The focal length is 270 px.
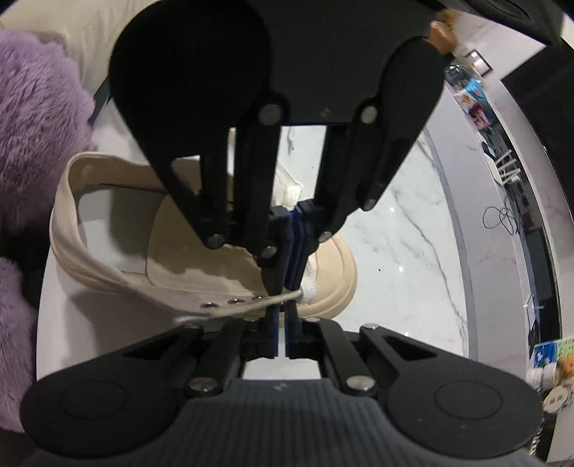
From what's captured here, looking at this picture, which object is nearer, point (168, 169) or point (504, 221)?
point (168, 169)

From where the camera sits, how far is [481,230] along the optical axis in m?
1.17

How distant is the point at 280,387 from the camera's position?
55 mm

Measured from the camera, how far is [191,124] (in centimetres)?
6.6

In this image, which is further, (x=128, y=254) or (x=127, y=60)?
(x=128, y=254)

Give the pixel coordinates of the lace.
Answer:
[286, 297]

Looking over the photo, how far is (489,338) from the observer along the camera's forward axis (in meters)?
1.02

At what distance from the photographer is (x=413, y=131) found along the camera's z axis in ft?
0.34

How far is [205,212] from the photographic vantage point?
0.09 metres

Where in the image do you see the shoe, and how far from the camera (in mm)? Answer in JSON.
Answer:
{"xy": [186, 258], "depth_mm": 172}

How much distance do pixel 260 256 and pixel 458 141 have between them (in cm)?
176.8

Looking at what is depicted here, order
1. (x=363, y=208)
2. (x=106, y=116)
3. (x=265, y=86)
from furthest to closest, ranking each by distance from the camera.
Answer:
(x=106, y=116) → (x=363, y=208) → (x=265, y=86)

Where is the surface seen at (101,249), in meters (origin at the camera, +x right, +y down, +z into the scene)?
(-0.138, 0.005, 0.172)

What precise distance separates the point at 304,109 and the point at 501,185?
1.69 m

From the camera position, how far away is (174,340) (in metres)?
0.08

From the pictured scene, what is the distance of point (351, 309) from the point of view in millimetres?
279

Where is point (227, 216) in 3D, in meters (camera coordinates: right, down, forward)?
(-0.020, -0.010, 0.098)

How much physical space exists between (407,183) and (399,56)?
385 millimetres

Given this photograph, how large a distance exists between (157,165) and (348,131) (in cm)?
6.9
